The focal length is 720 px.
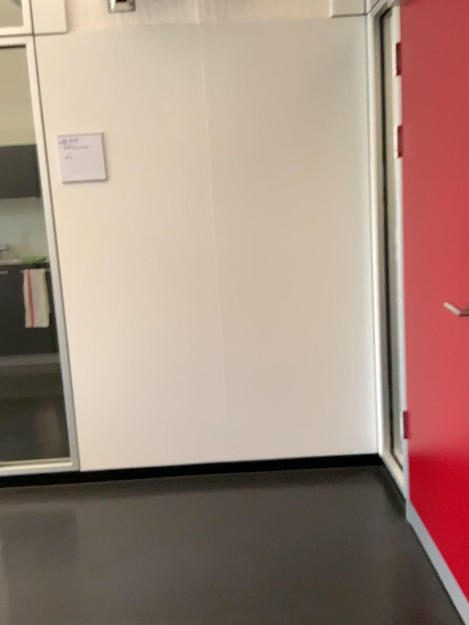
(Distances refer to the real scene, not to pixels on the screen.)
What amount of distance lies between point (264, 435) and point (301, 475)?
0.27 m

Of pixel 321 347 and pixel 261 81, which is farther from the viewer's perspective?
pixel 321 347

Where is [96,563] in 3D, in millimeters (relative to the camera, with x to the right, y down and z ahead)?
(-539, 978, 2815)

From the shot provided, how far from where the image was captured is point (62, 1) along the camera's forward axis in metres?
3.20

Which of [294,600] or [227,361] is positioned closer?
[294,600]

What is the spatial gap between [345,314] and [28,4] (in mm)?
2028

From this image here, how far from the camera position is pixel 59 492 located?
3.52 metres

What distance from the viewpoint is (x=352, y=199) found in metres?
3.41

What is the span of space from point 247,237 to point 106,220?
0.67 metres

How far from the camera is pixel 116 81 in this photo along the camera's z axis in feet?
10.8

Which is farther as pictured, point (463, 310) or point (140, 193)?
point (140, 193)

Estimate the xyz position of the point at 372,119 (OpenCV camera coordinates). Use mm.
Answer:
(631, -886, 3312)

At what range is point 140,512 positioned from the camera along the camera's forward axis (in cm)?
324

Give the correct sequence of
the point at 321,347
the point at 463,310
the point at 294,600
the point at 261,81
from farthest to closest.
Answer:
the point at 321,347 > the point at 261,81 > the point at 294,600 > the point at 463,310

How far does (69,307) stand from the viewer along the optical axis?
3453 mm

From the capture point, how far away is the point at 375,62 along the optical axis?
323 cm

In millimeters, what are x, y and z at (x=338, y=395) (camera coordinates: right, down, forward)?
(514, 407, 3566)

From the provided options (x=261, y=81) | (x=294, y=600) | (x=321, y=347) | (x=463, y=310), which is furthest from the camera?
(x=321, y=347)

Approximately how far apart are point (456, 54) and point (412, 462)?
151 cm

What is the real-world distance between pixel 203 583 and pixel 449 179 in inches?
64.7

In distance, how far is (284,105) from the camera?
10.9 feet

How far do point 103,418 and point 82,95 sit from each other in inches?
60.8

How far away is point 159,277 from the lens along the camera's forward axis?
3.46m
